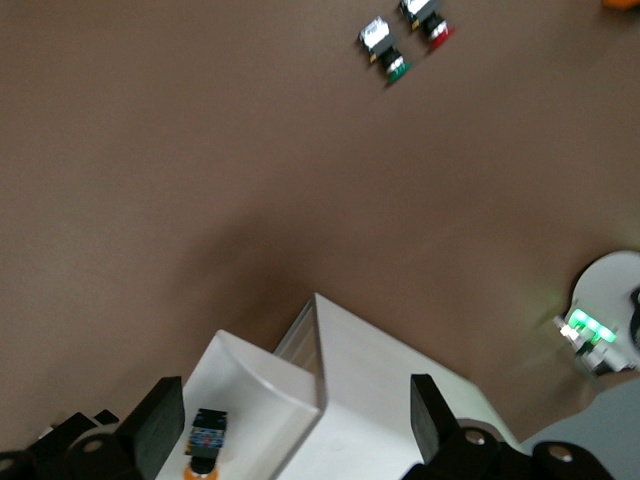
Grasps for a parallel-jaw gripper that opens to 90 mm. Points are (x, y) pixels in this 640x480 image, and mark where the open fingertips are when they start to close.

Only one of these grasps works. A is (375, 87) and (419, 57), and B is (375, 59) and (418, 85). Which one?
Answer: A

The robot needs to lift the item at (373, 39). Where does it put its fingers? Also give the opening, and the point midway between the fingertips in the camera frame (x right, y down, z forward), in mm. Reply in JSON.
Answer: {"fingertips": [[364, 66], [398, 40]], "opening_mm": 58, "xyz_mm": [82, -261, 535]}

